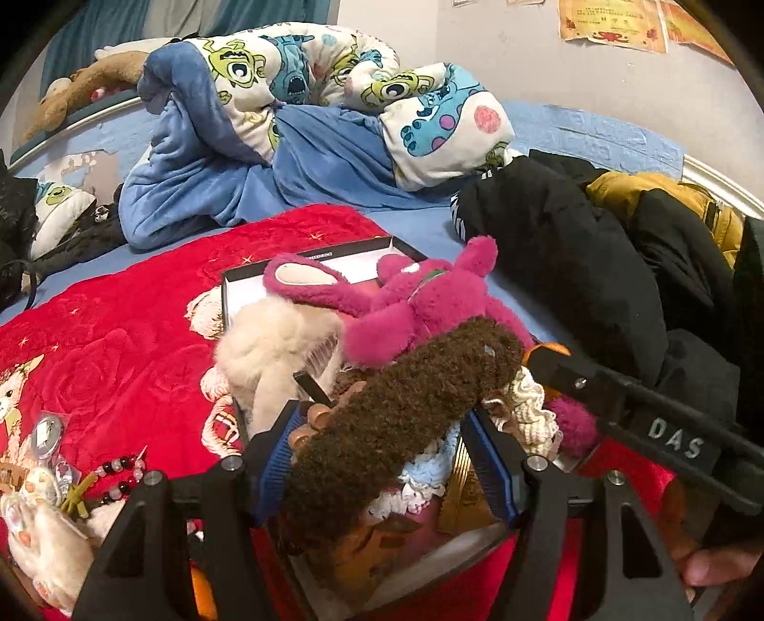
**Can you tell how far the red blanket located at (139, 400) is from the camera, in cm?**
18.0 centimeters

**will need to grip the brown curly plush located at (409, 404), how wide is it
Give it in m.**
0.028 meters

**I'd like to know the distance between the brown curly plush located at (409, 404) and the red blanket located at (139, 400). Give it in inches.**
9.4 inches

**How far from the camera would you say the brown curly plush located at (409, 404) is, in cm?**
8.9 centimeters

